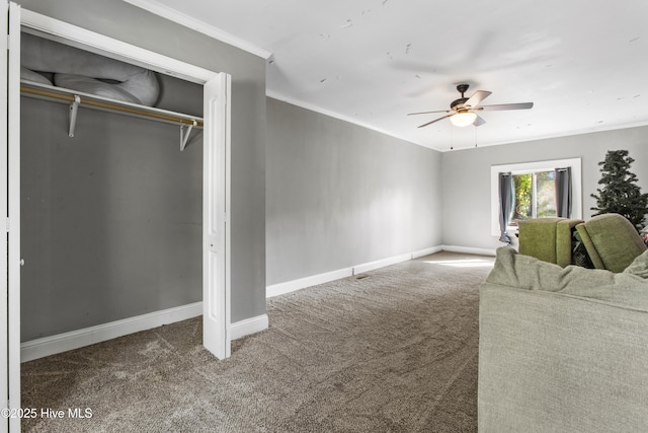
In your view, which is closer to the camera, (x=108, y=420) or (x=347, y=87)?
(x=108, y=420)

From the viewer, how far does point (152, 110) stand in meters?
2.54

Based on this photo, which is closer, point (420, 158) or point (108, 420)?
point (108, 420)

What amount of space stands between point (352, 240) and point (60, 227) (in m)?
3.63

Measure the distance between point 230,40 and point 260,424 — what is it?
271cm

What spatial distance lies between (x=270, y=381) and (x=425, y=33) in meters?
2.82

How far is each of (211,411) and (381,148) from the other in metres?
4.85

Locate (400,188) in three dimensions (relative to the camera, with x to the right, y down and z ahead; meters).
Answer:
(1.50, -0.55, 6.15)

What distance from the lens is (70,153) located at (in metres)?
2.43

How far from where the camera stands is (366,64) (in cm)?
310

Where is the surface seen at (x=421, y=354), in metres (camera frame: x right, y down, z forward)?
(0.73, 1.02, 2.34)

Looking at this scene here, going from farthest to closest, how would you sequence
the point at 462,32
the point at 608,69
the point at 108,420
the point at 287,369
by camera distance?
the point at 608,69 → the point at 462,32 → the point at 287,369 → the point at 108,420

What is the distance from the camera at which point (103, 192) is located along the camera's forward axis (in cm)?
260

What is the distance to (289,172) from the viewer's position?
4070mm

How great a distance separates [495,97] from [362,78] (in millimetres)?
1841

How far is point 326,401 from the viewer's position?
1778 millimetres

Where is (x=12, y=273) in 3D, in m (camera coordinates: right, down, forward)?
(-1.47, 0.27, 1.48)

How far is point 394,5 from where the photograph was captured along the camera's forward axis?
220 cm

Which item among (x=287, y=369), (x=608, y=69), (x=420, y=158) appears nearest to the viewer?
(x=287, y=369)

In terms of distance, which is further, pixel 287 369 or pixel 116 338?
pixel 116 338

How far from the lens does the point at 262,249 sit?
284 centimetres

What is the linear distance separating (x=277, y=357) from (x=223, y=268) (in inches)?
30.2

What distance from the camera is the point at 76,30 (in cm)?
182
